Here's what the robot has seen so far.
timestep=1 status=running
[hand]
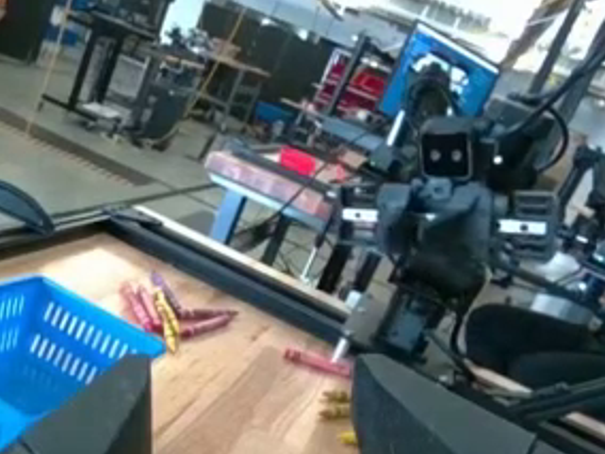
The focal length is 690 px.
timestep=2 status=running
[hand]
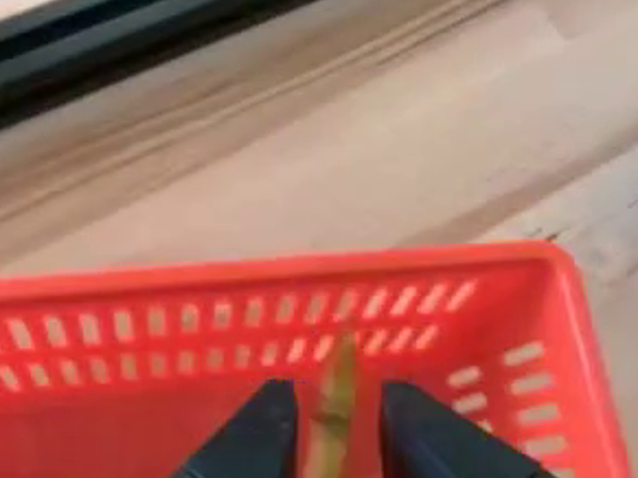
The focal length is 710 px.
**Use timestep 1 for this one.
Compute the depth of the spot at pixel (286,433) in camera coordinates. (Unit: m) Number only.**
0.528

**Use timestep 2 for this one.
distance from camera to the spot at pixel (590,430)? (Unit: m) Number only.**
0.146

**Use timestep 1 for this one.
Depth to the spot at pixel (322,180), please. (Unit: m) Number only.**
2.012

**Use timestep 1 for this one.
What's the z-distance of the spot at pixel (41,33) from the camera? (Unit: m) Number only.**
5.204

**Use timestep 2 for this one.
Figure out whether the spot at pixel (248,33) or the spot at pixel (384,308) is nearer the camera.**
spot at pixel (384,308)

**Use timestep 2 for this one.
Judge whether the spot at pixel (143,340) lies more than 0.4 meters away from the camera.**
no

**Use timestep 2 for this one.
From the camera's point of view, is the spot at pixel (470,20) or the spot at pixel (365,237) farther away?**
spot at pixel (470,20)

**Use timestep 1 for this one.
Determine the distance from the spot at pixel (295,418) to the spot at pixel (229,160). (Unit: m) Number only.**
1.381

